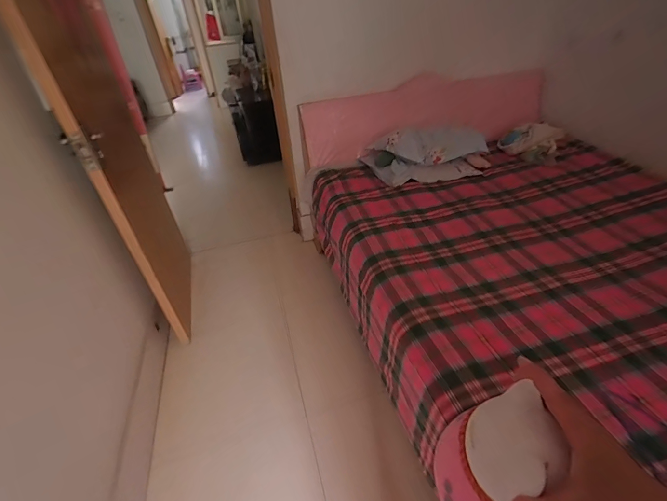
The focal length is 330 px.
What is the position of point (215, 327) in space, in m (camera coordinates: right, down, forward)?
(-0.609, 0.393, 1.713)

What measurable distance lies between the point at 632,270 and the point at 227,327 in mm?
1670

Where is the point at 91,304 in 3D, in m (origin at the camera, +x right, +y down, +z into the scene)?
(-0.847, 0.188, 1.164)

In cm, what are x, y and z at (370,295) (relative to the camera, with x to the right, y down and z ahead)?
(13.5, 16.3, 121.7)

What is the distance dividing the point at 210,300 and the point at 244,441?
0.80 meters

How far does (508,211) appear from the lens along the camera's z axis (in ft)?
4.79

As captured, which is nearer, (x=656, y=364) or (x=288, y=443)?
(x=656, y=364)

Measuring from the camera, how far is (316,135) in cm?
182.1

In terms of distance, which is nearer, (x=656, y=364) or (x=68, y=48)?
(x=656, y=364)

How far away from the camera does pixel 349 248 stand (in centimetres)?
143.1

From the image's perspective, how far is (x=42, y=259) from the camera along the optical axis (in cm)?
106.3

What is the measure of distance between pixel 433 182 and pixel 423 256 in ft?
2.10

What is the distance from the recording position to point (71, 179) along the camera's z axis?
115.2 cm

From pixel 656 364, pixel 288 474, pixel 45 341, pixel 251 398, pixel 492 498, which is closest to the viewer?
pixel 492 498

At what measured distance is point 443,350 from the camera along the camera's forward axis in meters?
0.91

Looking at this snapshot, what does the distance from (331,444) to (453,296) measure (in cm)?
70.3

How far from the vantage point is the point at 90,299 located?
3.837 ft

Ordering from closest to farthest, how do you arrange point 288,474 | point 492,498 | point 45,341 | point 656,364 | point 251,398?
point 492,498
point 656,364
point 45,341
point 288,474
point 251,398

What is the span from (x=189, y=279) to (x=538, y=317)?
1.81m

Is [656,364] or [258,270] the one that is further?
[258,270]

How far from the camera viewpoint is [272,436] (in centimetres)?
128.0

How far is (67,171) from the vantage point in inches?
44.98

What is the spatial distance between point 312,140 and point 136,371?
4.464 feet
